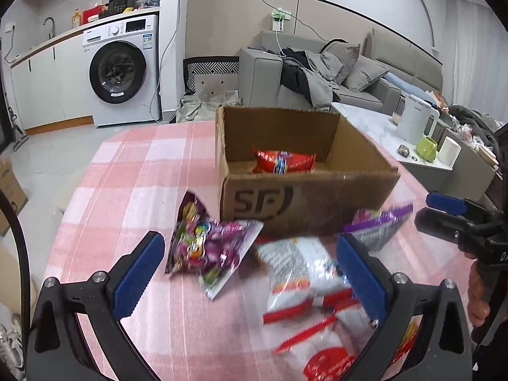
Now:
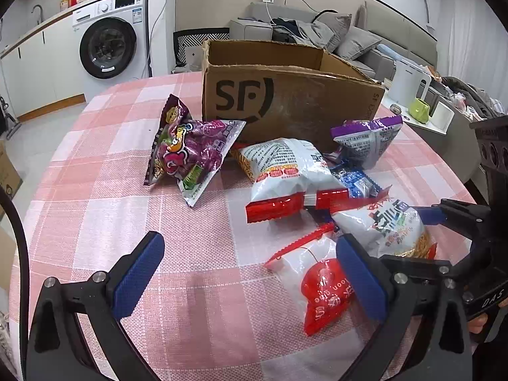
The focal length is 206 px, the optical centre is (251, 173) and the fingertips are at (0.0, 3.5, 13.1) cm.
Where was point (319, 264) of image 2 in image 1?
[319, 353]
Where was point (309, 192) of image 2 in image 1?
[318, 296]
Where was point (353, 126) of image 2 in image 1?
[365, 223]
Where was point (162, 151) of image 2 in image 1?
[181, 250]
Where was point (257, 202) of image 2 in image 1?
[272, 312]
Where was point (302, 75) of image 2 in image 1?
[322, 180]
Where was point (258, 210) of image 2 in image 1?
[272, 317]
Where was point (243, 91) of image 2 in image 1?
[262, 198]
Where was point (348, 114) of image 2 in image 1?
[362, 203]
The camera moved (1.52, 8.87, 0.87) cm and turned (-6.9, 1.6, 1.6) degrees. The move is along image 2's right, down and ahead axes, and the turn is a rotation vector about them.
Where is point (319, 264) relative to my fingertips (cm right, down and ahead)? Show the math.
In image 1: (319, 353)
Lens distortion: too large to triangulate
Depth by eye ≈ 13.9 cm
Right of the camera ≈ 5.2 cm
Down from the camera ≈ 6.9 cm
Offset = (right, down, depth) - fingertips = (5.2, 6.9, 13.9) - (0.0, 3.5, 13.1) = (5.2, 3.4, 0.8) cm
If I closed now, would that point be between the fingertips? no
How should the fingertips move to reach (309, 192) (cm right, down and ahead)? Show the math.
In image 1: (318, 296)
Lens distortion: too large to triangulate
Depth by eye ≈ 18.3 cm
Right of the camera ≈ 5.4 cm
Down from the camera ≈ 1.7 cm
Offset = (right, down, depth) - fingertips = (5.4, 1.7, 18.3) - (0.0, 3.5, 13.1) = (5.4, -1.8, 5.2) cm
If I closed now, would that point be between the fingertips? no
